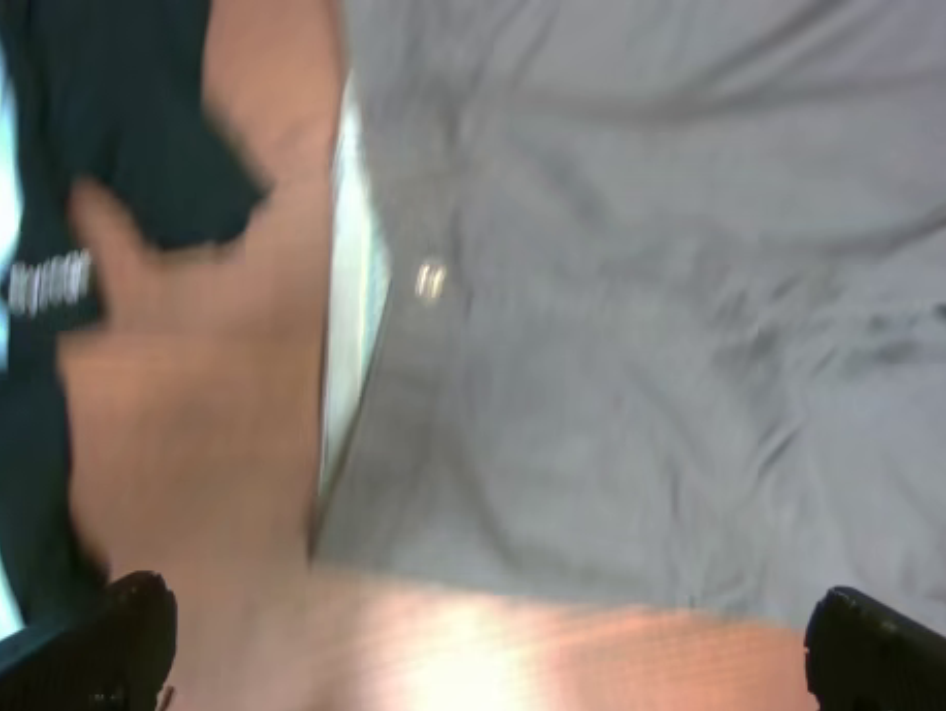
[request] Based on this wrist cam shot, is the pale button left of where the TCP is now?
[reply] Yes
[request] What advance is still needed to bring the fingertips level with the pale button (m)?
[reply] 0.312
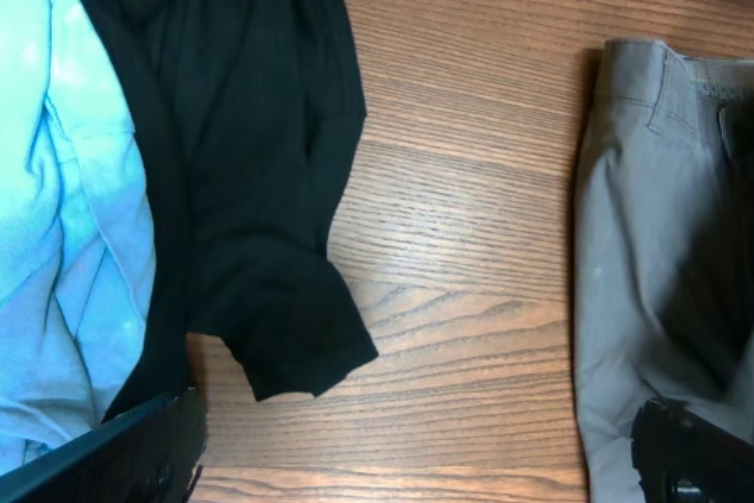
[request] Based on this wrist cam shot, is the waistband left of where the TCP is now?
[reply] No
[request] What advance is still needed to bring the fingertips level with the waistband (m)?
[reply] 0.255
